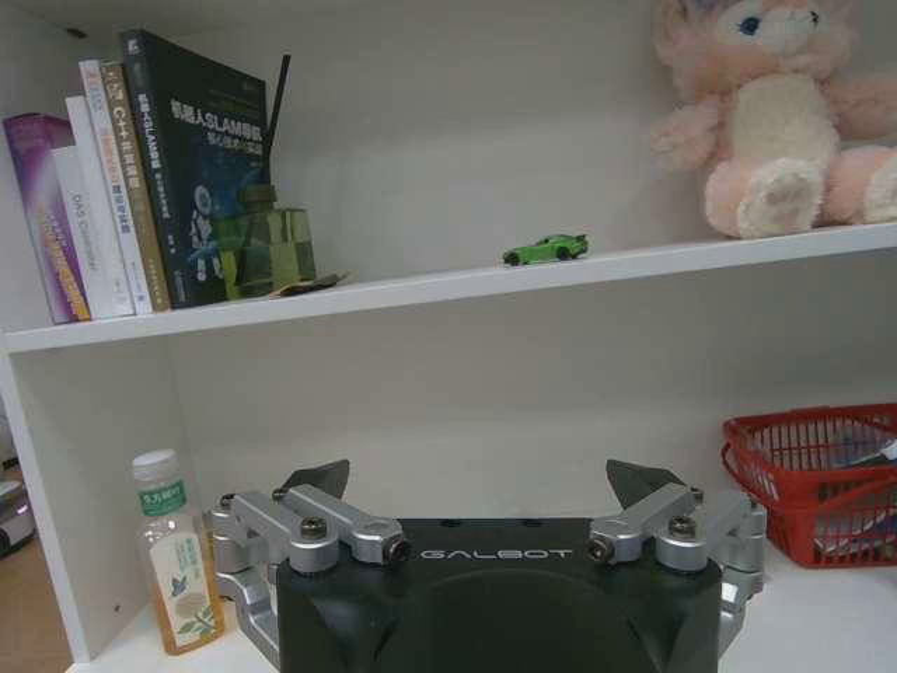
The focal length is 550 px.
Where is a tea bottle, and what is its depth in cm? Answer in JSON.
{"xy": [173, 550], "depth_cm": 54.5}
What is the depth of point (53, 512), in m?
0.542
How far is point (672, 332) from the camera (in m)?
0.690
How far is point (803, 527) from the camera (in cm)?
54.9
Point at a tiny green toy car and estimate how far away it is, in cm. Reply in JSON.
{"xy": [544, 248], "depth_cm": 51.5}
